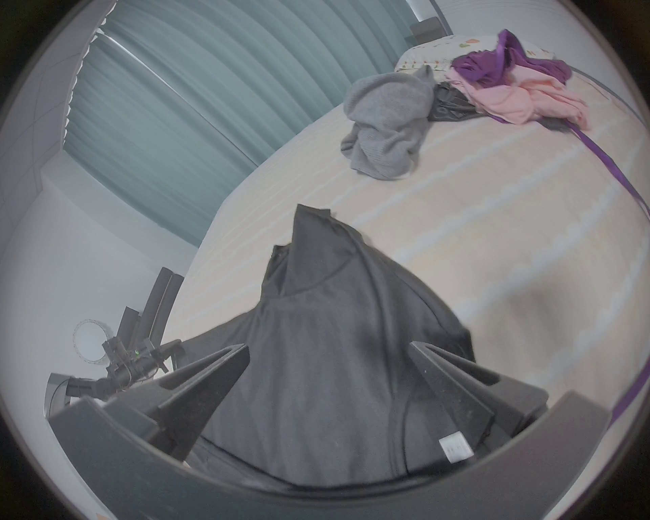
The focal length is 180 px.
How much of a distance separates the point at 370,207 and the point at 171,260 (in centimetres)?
270.0

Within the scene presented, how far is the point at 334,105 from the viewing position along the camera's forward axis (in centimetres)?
103.5

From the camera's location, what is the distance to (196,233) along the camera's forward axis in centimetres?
204.7

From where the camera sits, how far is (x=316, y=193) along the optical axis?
1.148 ft

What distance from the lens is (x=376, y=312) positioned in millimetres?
152

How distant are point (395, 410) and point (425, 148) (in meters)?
0.334

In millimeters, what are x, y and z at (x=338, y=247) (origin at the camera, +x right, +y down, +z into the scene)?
(17, -15, 206)

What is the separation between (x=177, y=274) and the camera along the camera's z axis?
1.877m

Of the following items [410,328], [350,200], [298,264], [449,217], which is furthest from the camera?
[350,200]

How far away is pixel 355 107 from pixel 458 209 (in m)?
0.241

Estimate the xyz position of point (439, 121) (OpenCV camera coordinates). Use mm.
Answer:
(216, -259, 237)

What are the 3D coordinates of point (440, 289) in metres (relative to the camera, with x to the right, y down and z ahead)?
(0.101, 0.025, 0.134)

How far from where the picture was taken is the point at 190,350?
34.6cm

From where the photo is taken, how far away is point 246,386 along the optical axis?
0.195 metres

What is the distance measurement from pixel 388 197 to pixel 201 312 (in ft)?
1.804

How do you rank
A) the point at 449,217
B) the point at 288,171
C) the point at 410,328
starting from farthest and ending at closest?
the point at 288,171, the point at 449,217, the point at 410,328

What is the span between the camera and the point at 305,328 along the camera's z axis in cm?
19.2

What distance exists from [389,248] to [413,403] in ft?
0.484

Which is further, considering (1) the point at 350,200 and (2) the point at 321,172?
(2) the point at 321,172

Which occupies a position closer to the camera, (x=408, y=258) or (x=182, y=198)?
(x=408, y=258)

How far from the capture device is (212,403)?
53 millimetres

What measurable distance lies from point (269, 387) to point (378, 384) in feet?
0.436

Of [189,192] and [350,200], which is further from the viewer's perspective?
[189,192]
